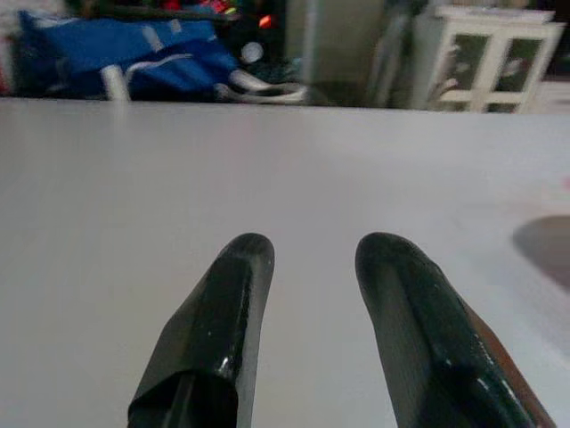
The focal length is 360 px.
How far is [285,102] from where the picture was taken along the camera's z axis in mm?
789

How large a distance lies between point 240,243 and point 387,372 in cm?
4.6

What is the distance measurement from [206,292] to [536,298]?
271 millimetres

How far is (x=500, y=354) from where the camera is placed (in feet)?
0.20

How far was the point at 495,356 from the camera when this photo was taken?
0.06 m

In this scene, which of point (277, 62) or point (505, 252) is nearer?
point (505, 252)

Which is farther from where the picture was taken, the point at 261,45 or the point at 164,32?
the point at 261,45

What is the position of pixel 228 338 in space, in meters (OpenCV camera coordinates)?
(-0.010, 0.021, 0.060)

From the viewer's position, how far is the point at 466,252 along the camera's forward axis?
29.9cm

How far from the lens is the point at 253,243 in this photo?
9.1 centimetres

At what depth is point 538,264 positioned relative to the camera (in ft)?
0.95

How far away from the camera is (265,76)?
0.83 meters

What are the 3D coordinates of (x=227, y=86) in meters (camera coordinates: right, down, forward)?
(-0.130, -0.269, 0.765)

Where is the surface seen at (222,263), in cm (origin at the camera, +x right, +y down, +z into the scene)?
(-1.4, 1.1, 7.9)

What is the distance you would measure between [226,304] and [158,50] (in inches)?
28.71

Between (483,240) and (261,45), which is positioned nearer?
(483,240)

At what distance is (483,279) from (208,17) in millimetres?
772

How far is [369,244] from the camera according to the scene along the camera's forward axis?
9.7 centimetres

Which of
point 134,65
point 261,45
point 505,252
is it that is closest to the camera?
point 505,252

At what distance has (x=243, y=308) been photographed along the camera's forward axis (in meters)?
0.07

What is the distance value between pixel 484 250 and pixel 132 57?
0.66m

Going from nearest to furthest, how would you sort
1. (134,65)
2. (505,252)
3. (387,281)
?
(387,281)
(505,252)
(134,65)

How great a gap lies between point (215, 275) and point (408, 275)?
0.132 feet
